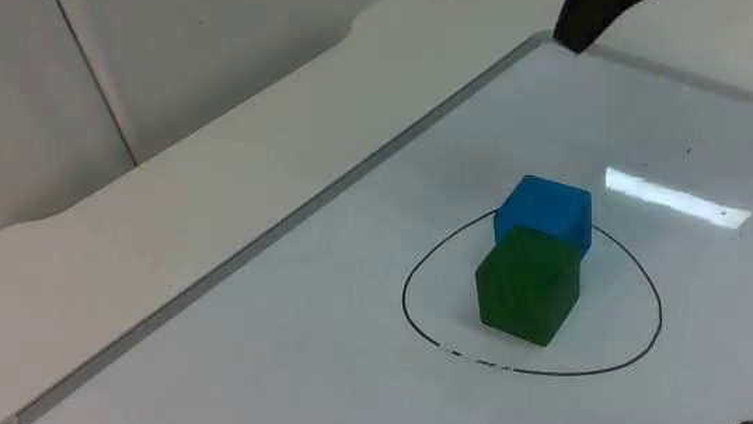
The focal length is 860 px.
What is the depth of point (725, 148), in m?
0.670
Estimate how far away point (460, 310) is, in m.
0.576
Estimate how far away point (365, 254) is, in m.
0.632
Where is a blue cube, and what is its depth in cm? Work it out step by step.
Pixel: (546, 212)
Endpoints: (501, 206), (590, 222)
Apparent size = √((590 − 501)² + (222 − 206)²) = 90 px
Actual size ≈ 6.2 cm
Distance = focal length × actual size ÷ apparent size = 860 × 6.2 ÷ 90 = 59.2 cm
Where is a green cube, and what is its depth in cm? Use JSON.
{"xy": [526, 287], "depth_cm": 51.3}
